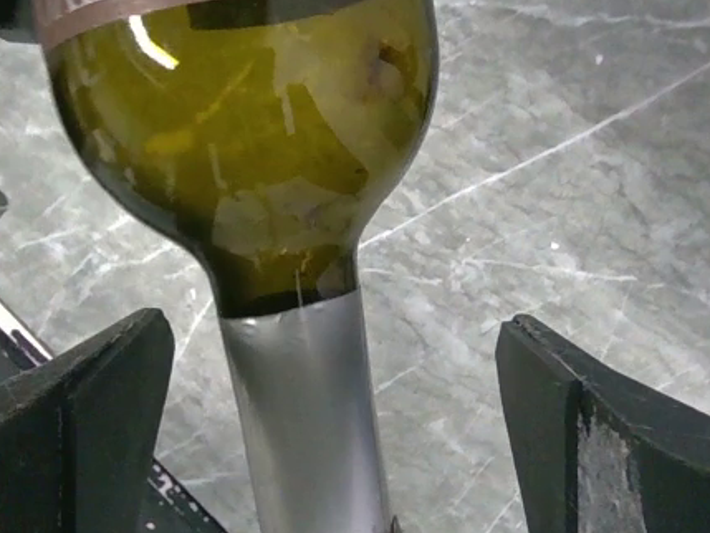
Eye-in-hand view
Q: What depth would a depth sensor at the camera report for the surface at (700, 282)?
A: I'd say 38.6 centimetres.
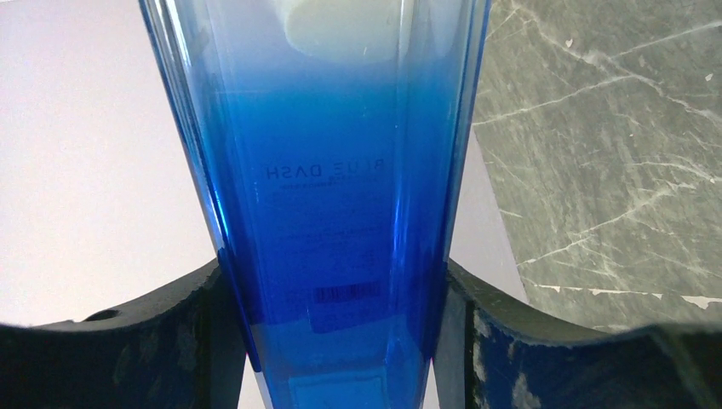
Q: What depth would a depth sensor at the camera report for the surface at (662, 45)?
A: I'd say 28.1 centimetres.
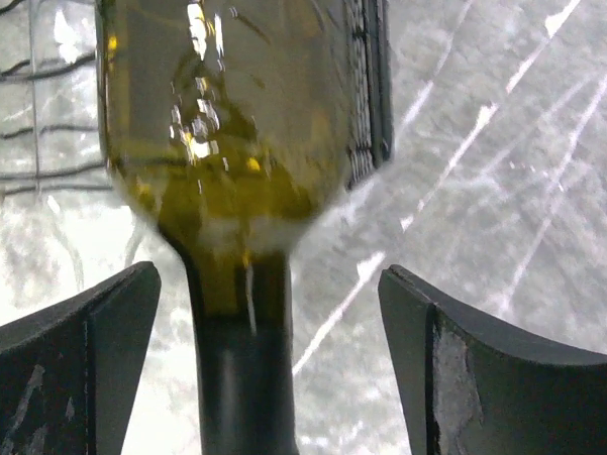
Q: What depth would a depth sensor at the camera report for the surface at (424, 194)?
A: I'd say 28.0 centimetres.
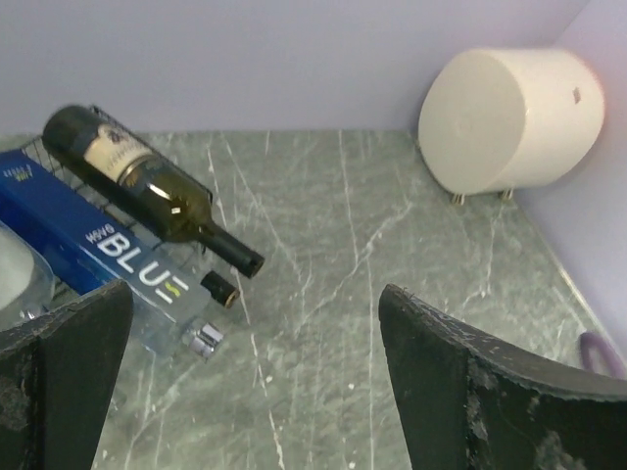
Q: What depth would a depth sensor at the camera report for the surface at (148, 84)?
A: I'd say 63.8 centimetres.
